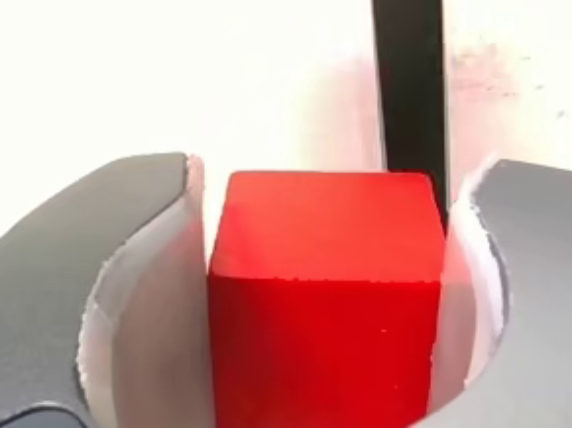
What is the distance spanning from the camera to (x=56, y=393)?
72 mm

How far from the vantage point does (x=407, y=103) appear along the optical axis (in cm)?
22.4

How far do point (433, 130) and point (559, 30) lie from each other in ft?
0.137

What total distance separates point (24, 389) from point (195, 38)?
155mm

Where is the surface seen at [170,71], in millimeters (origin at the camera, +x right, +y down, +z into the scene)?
(-33, -41, 219)

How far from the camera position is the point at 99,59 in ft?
0.713

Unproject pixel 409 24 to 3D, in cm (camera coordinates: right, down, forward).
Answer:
(3.2, -5.0, 21.0)

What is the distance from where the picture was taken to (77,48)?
8.48 inches

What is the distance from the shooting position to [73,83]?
22.2cm

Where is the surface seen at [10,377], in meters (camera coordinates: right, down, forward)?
(-0.028, 0.017, 0.074)

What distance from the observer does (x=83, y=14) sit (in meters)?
0.209

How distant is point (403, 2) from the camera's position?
207mm

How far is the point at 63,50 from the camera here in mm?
216

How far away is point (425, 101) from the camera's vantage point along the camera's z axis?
22.3cm
